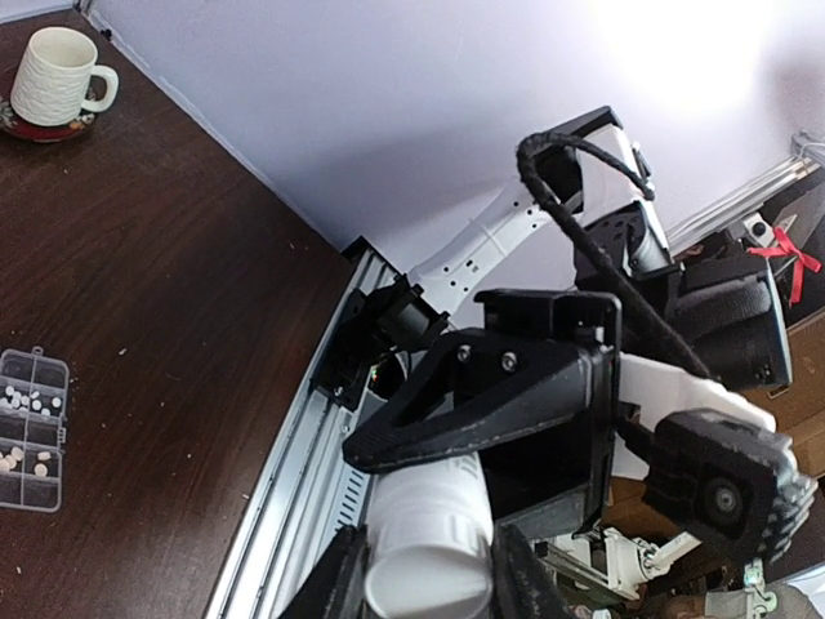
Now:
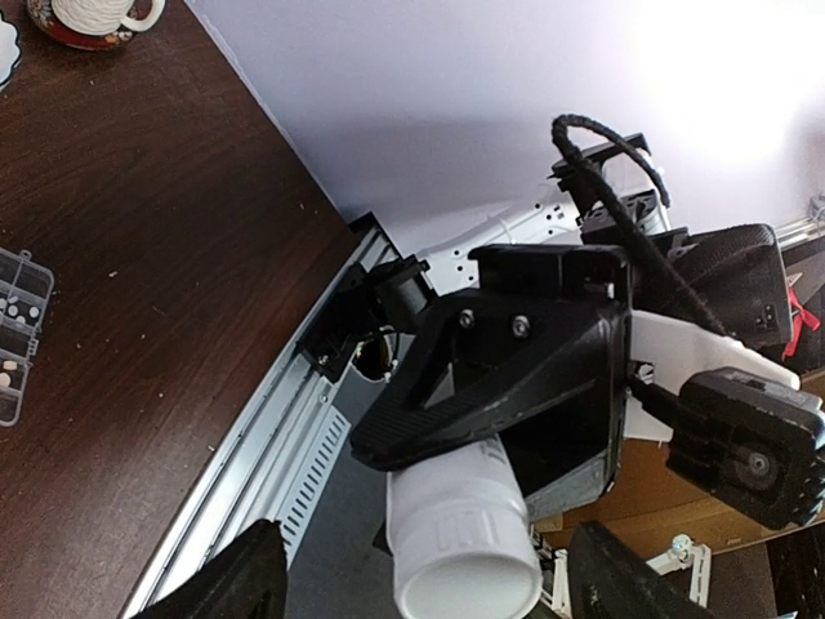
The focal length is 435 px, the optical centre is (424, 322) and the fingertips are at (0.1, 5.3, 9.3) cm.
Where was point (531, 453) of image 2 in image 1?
[515, 480]
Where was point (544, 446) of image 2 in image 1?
[529, 476]
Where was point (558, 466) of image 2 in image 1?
[538, 494]
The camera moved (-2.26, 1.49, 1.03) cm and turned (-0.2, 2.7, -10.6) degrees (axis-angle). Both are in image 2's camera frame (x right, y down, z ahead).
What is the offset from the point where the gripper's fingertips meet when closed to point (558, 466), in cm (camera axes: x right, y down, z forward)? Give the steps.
Match in image 1: (538, 494)
Lens distortion: large, but it mostly cancels out here
With the camera's turn undone = (538, 494) rotated by (0.2, -2.7, 10.6) degrees = (483, 507)
Parallax in x = 483 - 558 = -75 px
Pixels from centre = 483 - 424 = 59 px
Depth = (focal length * move right - pixels from centre * move ahead) / parallax = (435 * (-2.26) - 59 * 1.03) / (-75) = (-983.1 - 60.77) / (-75) = -1043.87 / (-75) = 13.9 cm
Right of the camera ≈ 4.6 cm
Down from the camera ≈ 4.9 cm
Offset = (right, down, depth) - fingertips = (4.6, 4.9, 13.9) - (0.1, 5.3, 9.3) = (4.5, -0.4, 4.6) cm
Between the fingers? no
